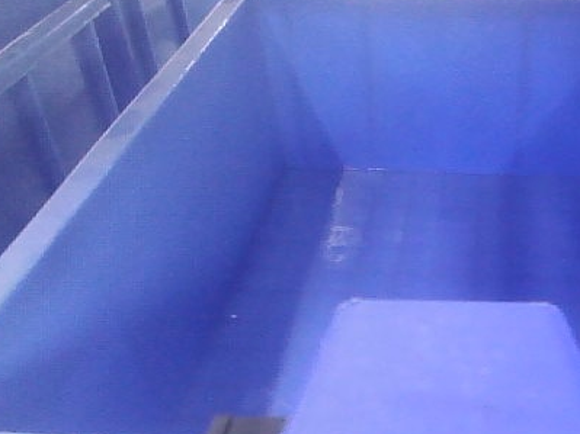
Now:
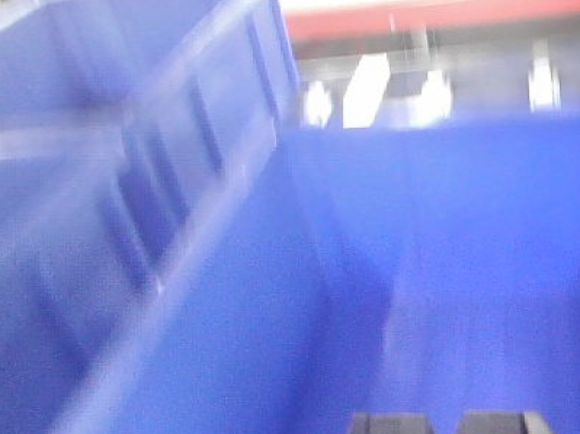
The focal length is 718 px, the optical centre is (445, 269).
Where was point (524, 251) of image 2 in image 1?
[462, 139]
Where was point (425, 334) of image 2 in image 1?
[368, 201]
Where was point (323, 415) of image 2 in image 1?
[272, 254]
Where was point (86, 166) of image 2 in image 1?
[72, 8]
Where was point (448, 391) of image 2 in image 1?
[384, 244]
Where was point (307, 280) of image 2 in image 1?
[266, 141]
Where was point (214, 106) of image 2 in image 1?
out of view
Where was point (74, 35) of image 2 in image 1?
out of view
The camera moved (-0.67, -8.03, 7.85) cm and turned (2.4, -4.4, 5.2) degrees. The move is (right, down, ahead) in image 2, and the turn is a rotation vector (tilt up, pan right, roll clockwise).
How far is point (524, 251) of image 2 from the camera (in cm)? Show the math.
Match in image 1: (462, 139)
Lens distortion: small
Without the rotation = (462, 139) rotated by (-2.4, 4.4, -5.2) degrees = (507, 166)
Disparity in y = 166 - 251 = -85 px
Pixels from centre = 166 - 269 = -103 px
Depth = (focal length * move down - pixels from centre * move ahead) / disparity = (718 * (-8.03) - (-103) * 7.85) / (-85) = (-5765.54 - (-808.55)) / (-85) = -4956.99 / (-85) = 58.3 cm
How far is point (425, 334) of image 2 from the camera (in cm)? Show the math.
Match in image 1: (368, 201)
Lens distortion: small
Without the rotation = (368, 201) rotated by (-2.4, 4.4, -5.2) degrees = (419, 236)
Disparity in y = 236 - 334 = -98 px
Pixels from centre = 236 - 269 = -33 px
Depth = (focal length * move down - pixels from centre * move ahead) / disparity = (718 * (-8.03) - (-33) * 7.85) / (-98) = (-5765.54 - (-259.05)) / (-98) = -5506.49 / (-98) = 56.2 cm
